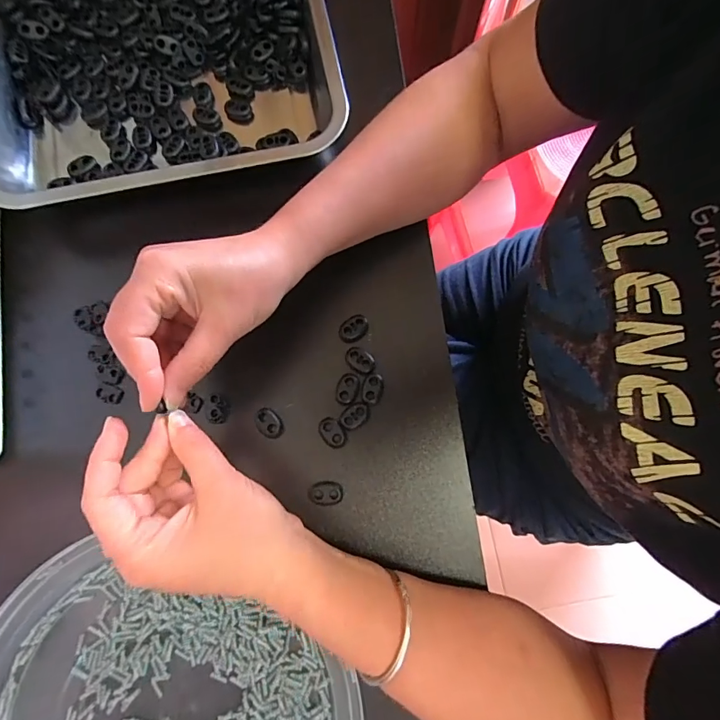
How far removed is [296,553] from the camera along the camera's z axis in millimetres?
223

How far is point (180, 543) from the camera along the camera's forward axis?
0.211m

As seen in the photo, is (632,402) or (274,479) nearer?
(632,402)

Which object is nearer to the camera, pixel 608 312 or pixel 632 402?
pixel 632 402

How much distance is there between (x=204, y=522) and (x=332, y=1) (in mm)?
633

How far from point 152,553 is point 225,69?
371 millimetres

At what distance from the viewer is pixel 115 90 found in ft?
1.185

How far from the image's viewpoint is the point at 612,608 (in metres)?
0.994

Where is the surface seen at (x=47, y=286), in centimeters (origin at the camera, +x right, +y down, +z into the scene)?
(-26.2, -6.1, 36.3)

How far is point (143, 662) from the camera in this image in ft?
0.897

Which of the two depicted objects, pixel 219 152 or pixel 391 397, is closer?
pixel 219 152

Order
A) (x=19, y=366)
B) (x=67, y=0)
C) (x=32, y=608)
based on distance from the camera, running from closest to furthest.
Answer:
1. (x=32, y=608)
2. (x=19, y=366)
3. (x=67, y=0)

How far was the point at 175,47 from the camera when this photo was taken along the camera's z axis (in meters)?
0.359

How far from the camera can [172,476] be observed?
0.253 m

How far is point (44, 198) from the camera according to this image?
11.87 inches

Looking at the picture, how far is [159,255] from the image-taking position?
0.224 m

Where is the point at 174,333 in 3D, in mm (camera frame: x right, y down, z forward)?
(-115, -16, 270)

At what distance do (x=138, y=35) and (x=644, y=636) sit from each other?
132.0cm

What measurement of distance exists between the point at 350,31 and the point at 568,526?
685 mm

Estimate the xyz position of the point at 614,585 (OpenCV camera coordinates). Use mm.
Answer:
(606, 536, 1033)

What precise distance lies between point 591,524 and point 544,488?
6.5 centimetres

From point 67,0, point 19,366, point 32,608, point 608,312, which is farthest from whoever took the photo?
point 67,0

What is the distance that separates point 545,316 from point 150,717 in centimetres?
35.2
